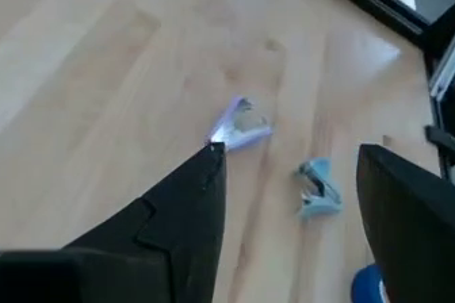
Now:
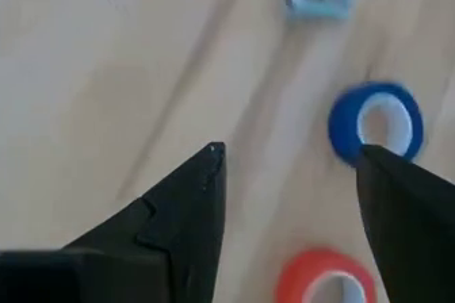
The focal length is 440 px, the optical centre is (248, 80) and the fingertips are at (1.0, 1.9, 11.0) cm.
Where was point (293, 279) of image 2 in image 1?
out of view
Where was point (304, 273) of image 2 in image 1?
out of view
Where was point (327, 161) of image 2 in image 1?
out of view
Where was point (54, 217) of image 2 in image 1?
out of view
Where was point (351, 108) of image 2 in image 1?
[368, 284]
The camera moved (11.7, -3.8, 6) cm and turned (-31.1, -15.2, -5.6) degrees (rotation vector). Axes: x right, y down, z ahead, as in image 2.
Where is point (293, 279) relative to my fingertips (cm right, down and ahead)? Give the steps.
Same point in image 1: out of view, so can't triangulate
Depth ≈ 26.5 cm
Right of the camera = (x - centre x) × depth / focal length = (293 - 248) × 26.5 / 440 = 2.7 cm
Down from the camera = (y - centre y) × depth / focal length = (279 - 80) × 26.5 / 440 = 12.0 cm
Offset = (right, down, depth) - fingertips = (2.7, 12.0, 26.5) - (1.0, 1.9, 11.0) = (1.7, 10.1, 15.5) cm
Between the fingers? no
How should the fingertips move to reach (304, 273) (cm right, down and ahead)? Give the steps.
Same point in image 1: out of view, so can't triangulate
Depth ≈ 26.3 cm
Right of the camera ≈ 3.3 cm
Down from the camera ≈ 11.7 cm
Offset = (right, down, depth) - fingertips = (3.3, 11.7, 26.3) - (1.0, 1.9, 11.0) = (2.3, 9.8, 15.3) cm
Between the fingers? no
